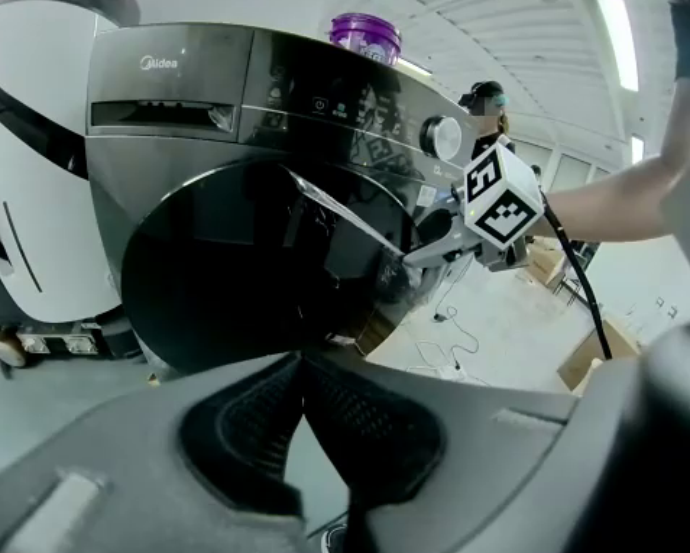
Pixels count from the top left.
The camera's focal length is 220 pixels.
<question>At which pixel can you see the dark grey washing machine, and how far away, in mm?</question>
<answer>(272, 99), 179mm</answer>
